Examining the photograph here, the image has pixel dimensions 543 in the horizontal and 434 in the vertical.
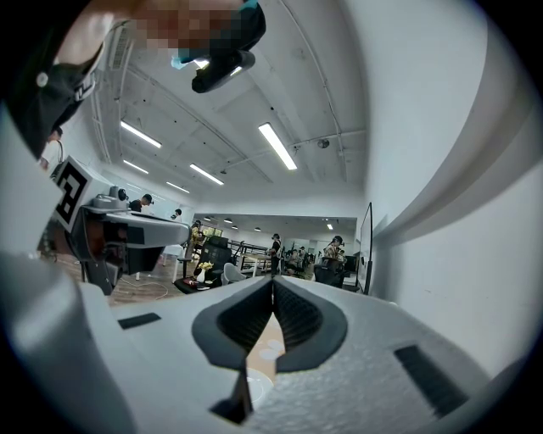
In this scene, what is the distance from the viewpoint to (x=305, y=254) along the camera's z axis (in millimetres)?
5254

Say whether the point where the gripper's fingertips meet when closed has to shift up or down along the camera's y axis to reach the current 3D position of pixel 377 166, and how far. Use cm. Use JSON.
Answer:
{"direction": "up", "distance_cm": 62.0}

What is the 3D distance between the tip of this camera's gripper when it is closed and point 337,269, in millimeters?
1433

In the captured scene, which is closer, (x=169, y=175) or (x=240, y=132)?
(x=240, y=132)

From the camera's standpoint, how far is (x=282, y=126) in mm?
2231

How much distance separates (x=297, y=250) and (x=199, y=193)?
5.605 m

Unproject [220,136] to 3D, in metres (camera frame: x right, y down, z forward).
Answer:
(-1.262, -1.861, 2.661)

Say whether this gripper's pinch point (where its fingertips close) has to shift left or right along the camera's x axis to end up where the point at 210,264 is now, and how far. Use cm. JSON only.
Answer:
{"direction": "left", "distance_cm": 90.4}

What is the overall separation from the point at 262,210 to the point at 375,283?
3.598 m

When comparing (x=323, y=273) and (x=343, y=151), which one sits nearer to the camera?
(x=323, y=273)

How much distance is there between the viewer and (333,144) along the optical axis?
7.124 ft

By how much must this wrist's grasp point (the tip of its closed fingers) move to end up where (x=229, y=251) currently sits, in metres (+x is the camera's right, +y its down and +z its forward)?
(-0.668, 0.534, 1.780)

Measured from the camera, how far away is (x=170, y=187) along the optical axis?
524.1 centimetres

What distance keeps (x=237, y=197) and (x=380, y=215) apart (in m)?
4.863

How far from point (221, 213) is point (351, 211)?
5043mm

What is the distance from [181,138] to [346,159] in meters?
4.513

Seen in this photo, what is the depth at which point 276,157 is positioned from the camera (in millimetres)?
3161

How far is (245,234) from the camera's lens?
5.880 meters

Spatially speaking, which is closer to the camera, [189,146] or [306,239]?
[189,146]

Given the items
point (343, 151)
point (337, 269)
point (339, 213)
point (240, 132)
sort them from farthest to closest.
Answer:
point (339, 213) > point (240, 132) > point (343, 151) > point (337, 269)

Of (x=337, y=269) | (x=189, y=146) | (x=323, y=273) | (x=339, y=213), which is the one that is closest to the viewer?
(x=337, y=269)

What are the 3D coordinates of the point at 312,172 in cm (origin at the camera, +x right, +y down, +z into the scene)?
(101.6, -105.5, 310.7)

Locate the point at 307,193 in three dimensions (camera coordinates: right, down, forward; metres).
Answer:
(0.992, -0.573, 3.565)

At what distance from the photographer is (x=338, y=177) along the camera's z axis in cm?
313.1

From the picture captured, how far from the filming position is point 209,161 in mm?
4161

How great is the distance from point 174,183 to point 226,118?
5059 millimetres

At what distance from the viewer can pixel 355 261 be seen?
11.623 ft
